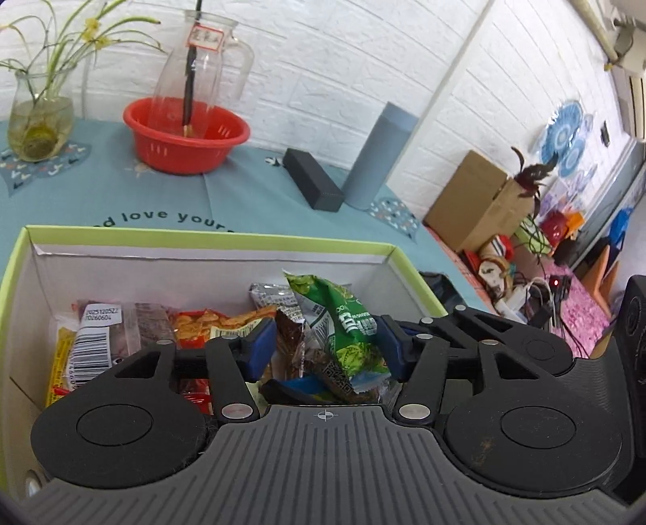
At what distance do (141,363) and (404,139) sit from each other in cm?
46.0

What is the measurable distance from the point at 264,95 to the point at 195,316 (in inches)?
16.63

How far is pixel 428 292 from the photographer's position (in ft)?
0.747

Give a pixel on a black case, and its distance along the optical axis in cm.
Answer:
(313,180), 44.8 cm

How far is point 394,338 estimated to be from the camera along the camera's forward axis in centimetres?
11.4

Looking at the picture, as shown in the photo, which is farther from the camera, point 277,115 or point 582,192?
point 582,192

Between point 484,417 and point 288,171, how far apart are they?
49.3 centimetres

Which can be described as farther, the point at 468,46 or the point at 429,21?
the point at 468,46

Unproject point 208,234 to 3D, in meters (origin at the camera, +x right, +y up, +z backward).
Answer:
(-0.072, 0.012, -0.169)

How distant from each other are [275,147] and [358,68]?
0.221 m

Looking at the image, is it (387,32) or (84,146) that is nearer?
(84,146)

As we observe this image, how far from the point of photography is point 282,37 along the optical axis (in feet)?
1.310

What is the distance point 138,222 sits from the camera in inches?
10.41

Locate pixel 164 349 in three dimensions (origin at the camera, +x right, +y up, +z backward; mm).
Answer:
(-55, -32, -85)

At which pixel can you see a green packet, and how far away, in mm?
(342, 323), 140 mm

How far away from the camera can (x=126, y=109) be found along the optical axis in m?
0.300

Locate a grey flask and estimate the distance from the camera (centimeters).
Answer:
[373, 158], 46.1 centimeters

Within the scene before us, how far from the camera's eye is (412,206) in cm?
81.4

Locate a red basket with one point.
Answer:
[186,143]

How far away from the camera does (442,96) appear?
57.9 centimetres

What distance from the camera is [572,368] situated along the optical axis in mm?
105
